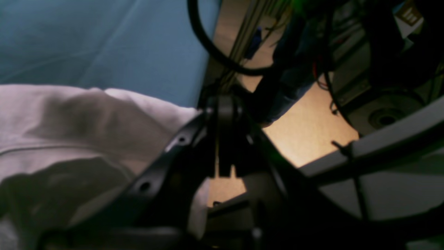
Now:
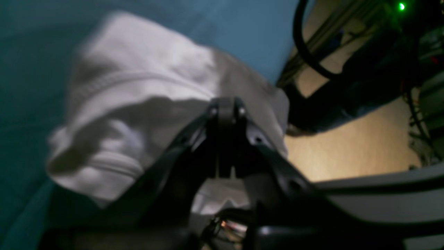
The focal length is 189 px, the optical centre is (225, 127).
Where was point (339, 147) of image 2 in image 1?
[295, 127]
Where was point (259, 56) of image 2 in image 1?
[173, 71]
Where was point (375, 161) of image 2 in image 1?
[327, 130]
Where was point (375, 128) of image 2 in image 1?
[319, 101]
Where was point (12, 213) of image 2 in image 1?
out of view
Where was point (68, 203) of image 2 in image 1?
out of view
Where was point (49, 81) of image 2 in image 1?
out of view
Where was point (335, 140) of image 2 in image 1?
[290, 122]
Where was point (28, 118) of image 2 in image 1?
out of view
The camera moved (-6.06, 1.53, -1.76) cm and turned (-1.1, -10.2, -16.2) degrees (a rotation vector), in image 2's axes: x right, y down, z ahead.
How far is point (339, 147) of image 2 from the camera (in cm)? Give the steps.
Same point in image 1: (295, 127)
Lens distortion: small
With the camera's turn undone = (295, 127) rotated by (1.1, 10.2, 16.2) degrees = (333, 149)
Disparity in x = 333 - 339 = -6 px, too small to triangulate
Depth ≈ 133.8 cm
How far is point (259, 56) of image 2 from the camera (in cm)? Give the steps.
Same point in image 1: (173, 71)
Lens distortion: small
With the camera's turn undone = (173, 71) rotated by (1.1, 10.2, 16.2) degrees = (225, 61)
Disparity in x = 225 - 259 = -34 px
Pixels from centre = 225 - 225 = 0 px
Depth = (focal length * move right - pixels from centre * move ahead) / disparity = (189 * (-6.06) - 0 * (-1.76)) / (-34) = (-1145.34 - 0) / (-34) = -1145.34 / (-34) = 33.7 cm
